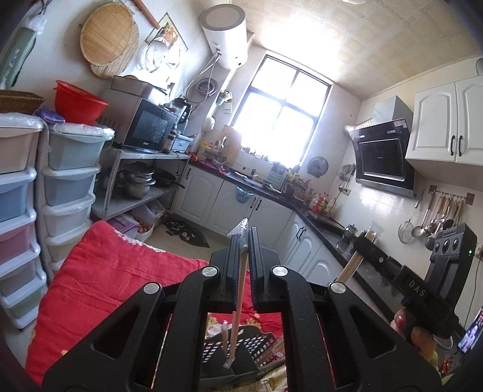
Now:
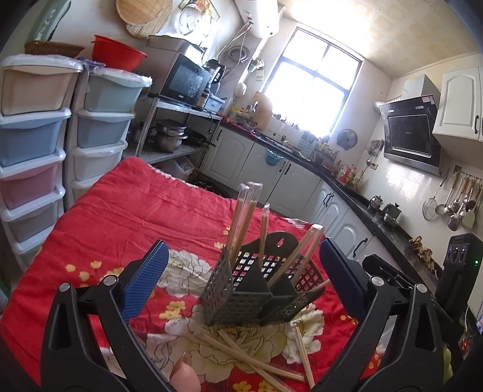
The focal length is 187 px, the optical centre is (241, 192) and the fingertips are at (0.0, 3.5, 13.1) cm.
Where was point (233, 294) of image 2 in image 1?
[201, 380]
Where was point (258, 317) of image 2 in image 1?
[230, 383]
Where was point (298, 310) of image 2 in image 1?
[266, 373]
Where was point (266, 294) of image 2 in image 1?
[230, 376]
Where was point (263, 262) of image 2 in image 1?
[227, 346]
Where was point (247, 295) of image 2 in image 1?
[213, 379]
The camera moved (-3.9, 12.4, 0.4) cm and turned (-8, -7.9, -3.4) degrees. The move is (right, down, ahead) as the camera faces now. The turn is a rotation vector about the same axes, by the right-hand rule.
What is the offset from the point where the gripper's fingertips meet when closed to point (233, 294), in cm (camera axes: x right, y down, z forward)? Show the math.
Match in image 1: (201, 380)
Lens distortion: too large to triangulate
Estimated depth ≈ 19.9 cm
Right of the camera ≈ -0.9 cm
Down from the camera ≈ 12.2 cm
Offset = (right, down, depth) - fingertips = (-0.9, 12.2, 19.9) - (0.0, 3.5, 13.1) = (-0.9, 8.7, 6.8) cm
If I closed now, would that point be between the fingertips? no
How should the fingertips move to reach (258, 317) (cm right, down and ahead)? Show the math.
Match in image 1: (230, 383)
Lens distortion: too large to triangulate
Estimated depth ≈ 26.2 cm
Right of the camera ≈ 3.0 cm
Down from the camera ≈ 21.2 cm
Offset = (right, down, depth) - fingertips = (3.0, 21.2, 26.2) - (0.0, 3.5, 13.1) = (3.0, 17.7, 13.1) cm
If I closed now, would that point be between the fingertips? no
